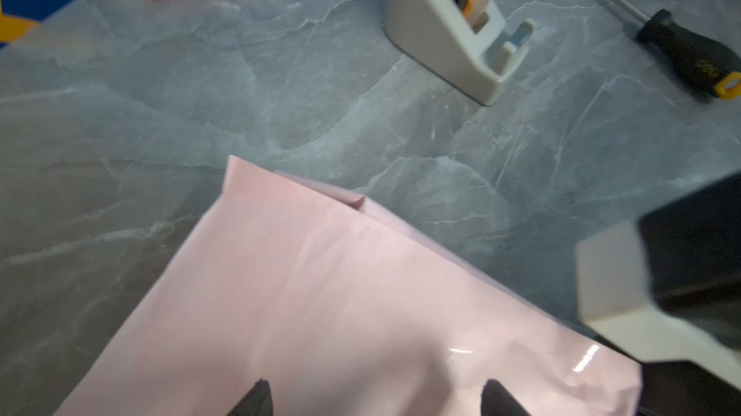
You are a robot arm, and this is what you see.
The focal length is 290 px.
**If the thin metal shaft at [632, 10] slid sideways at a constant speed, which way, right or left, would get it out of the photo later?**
left

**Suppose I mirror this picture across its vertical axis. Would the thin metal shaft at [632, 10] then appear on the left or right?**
left

